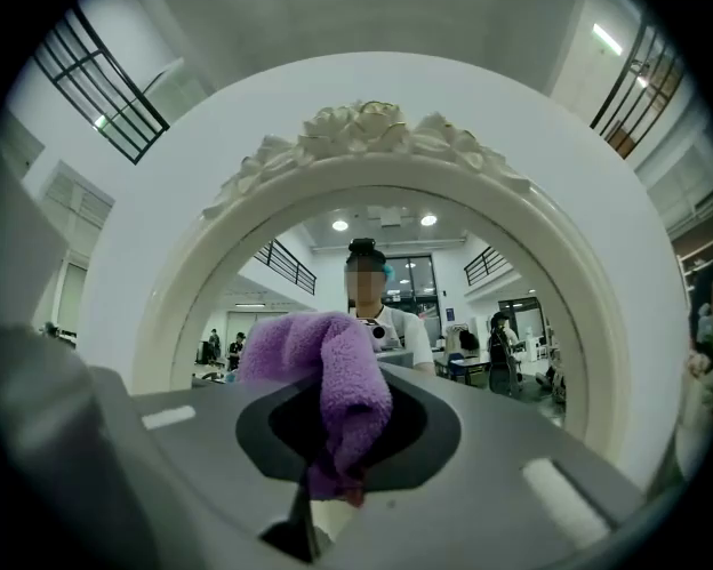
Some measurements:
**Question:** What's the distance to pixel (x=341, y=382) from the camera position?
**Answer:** Around 7.6 cm.

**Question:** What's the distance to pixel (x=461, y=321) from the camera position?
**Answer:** Around 557.8 cm.

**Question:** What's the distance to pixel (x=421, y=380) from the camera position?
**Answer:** Around 8.1 cm.

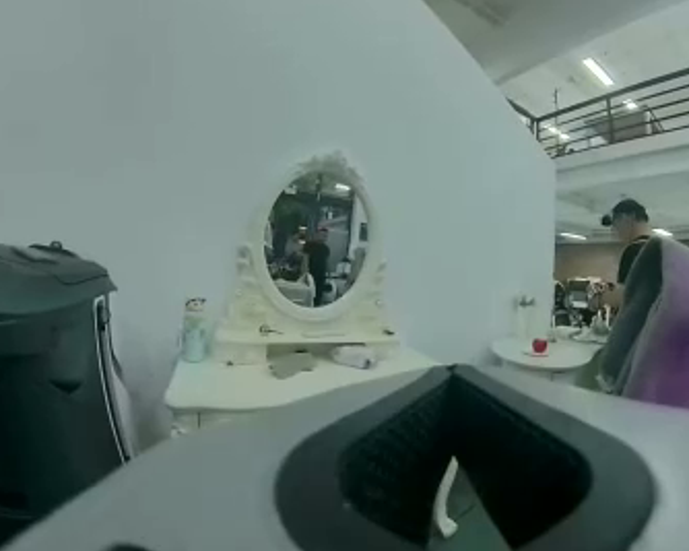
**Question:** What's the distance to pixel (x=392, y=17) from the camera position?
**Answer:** Around 133.1 cm.

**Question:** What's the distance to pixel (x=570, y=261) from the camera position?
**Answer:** Around 424.0 cm.

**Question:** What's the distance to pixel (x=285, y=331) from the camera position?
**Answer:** Around 130.6 cm.

